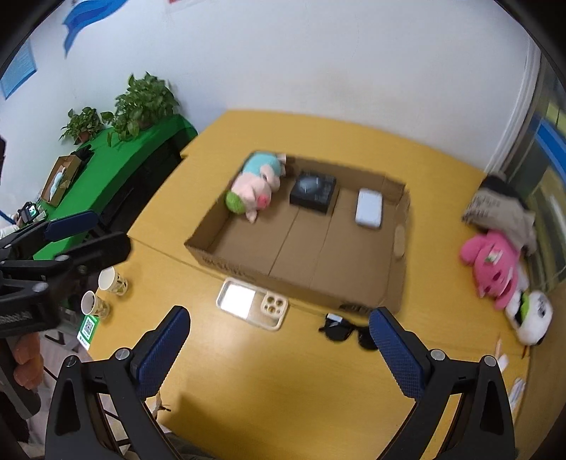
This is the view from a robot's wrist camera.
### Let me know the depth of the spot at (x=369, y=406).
31.0 centimetres

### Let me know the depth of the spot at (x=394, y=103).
63.1 centimetres

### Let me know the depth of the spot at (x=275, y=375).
36.6 centimetres

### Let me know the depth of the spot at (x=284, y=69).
69.2 centimetres

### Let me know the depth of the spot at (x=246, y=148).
73.9 centimetres

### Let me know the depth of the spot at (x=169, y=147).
116.2 centimetres

